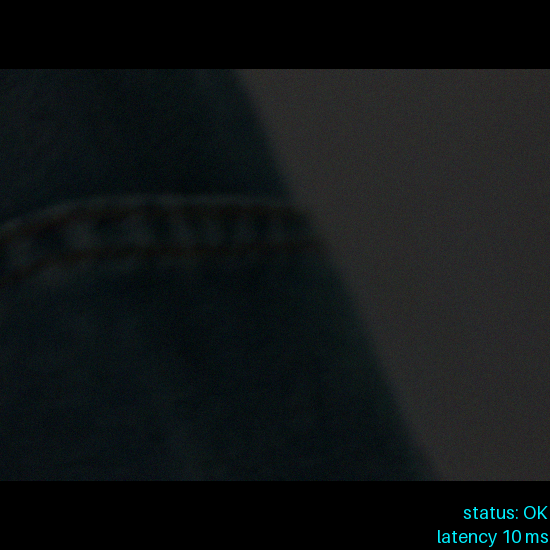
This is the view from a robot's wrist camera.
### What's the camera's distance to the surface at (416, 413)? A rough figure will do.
35 centimeters.

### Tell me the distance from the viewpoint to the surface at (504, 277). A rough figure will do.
31 centimeters.

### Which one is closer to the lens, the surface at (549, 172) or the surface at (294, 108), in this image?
The surface at (549, 172).

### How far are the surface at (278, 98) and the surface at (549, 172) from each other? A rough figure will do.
12 centimeters.

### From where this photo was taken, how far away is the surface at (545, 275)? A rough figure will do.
30 centimeters.

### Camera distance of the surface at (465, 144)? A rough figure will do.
30 centimeters.

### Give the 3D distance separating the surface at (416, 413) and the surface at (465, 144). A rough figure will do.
14 centimeters.

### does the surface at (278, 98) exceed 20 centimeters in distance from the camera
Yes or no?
Yes.

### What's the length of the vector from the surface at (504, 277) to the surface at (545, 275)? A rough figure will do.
2 centimeters.

